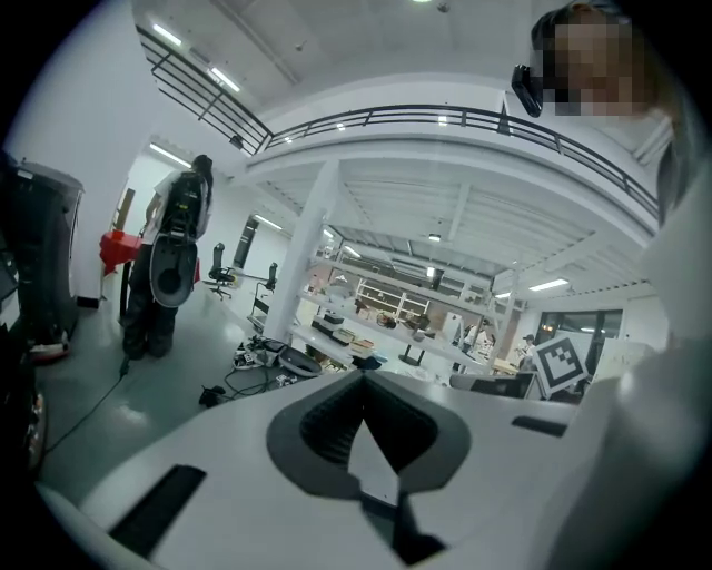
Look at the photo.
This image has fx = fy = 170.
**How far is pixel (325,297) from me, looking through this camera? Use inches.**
69.0 inches

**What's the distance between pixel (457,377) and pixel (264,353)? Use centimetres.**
154.6 centimetres

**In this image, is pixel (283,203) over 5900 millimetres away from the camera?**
no

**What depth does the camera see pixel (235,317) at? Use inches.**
81.7 inches

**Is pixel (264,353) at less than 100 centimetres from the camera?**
no

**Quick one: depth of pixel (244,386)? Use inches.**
39.8 inches

